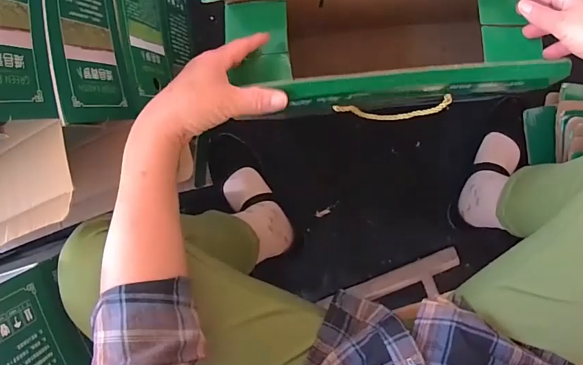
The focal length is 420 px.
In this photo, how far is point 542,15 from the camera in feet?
1.02

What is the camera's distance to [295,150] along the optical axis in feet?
2.40

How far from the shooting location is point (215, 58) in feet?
1.18

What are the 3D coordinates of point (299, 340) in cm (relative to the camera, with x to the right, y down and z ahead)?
(0.5, 16.7, 42.9)

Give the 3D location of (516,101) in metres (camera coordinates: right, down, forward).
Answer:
(0.357, -0.135, 0.601)

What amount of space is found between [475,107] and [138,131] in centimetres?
53.0

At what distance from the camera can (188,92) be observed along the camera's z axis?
0.33 meters

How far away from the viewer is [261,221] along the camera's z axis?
61.8cm

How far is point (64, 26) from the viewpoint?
360 mm

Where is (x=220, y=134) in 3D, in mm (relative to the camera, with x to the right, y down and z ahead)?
(-125, -84, 731)

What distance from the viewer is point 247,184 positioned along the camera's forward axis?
0.69m

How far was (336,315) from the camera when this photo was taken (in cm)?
46.0

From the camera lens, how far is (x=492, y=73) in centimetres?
33.5

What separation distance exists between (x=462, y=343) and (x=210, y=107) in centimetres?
30.9

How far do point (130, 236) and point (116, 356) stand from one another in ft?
0.30
